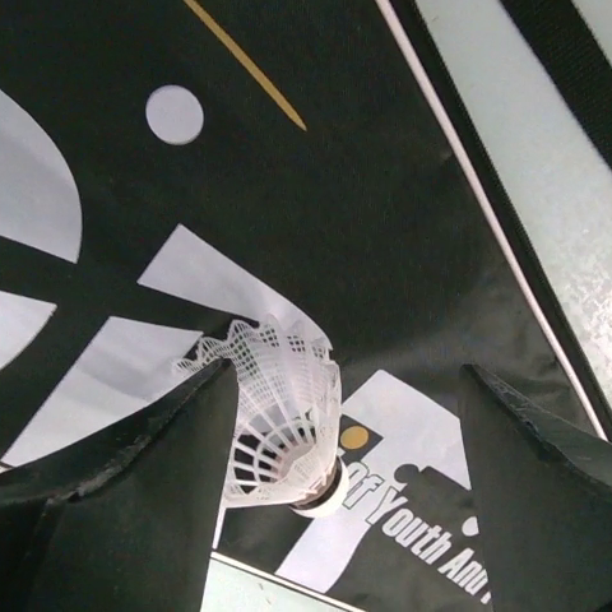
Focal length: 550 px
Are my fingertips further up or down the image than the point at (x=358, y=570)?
up
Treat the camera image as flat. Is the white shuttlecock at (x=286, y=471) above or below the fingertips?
below
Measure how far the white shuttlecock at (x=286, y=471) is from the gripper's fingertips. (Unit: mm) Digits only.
63
